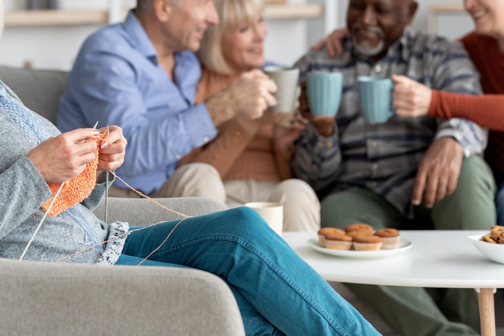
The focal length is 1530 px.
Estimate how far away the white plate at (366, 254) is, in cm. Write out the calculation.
Edges: (308, 244), (412, 245)
Actual size ≈ 18.9 cm
Apparent size = √((412 - 308)² + (245 - 244)²) = 104 px
Depth = focal length × actual size / apparent size = 1530 × 18.9 / 104 = 278.0 cm
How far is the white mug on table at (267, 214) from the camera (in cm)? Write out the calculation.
Edges: (245, 203), (281, 234)
Actual size ≈ 8.8 cm
Apparent size = √((281 - 245)² + (234 - 203)²) = 48 px
Depth = focal length × actual size / apparent size = 1530 × 8.8 / 48 = 280.5 cm
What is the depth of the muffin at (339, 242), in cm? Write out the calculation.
Edges: (324, 241), (352, 242)
Actual size ≈ 5.1 cm
Apparent size = √((352 - 324)² + (242 - 241)²) = 28 px
Depth = focal length × actual size / apparent size = 1530 × 5.1 / 28 = 278.7 cm
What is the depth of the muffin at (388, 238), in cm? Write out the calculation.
Edges: (374, 234), (399, 234)
Actual size ≈ 4.7 cm
Apparent size = 399 - 374 = 25 px
Depth = focal length × actual size / apparent size = 1530 × 4.7 / 25 = 287.6 cm
